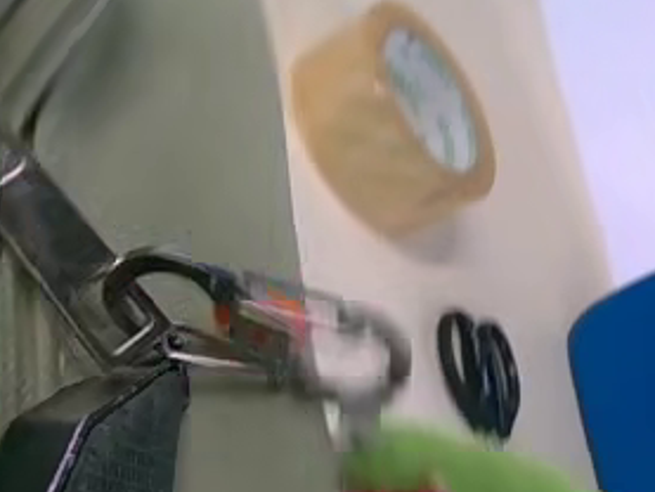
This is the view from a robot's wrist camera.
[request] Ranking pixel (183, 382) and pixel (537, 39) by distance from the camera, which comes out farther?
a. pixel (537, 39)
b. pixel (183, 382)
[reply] a
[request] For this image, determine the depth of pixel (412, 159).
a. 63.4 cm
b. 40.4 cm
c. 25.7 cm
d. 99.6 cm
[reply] b
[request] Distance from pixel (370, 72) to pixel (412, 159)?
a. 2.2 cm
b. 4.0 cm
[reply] b
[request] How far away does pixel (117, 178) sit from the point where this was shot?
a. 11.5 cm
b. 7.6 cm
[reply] a
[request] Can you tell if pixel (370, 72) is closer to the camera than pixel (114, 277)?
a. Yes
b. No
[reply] b
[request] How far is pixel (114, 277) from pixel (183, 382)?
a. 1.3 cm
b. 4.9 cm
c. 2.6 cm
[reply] a
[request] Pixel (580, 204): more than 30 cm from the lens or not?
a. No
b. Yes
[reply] b
